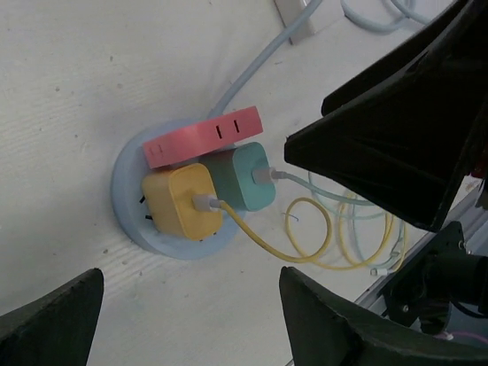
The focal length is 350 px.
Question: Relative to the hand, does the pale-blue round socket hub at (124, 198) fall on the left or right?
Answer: Left, as far as I can tell.

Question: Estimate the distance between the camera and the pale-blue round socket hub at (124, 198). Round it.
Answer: Looks like 0.22 m.

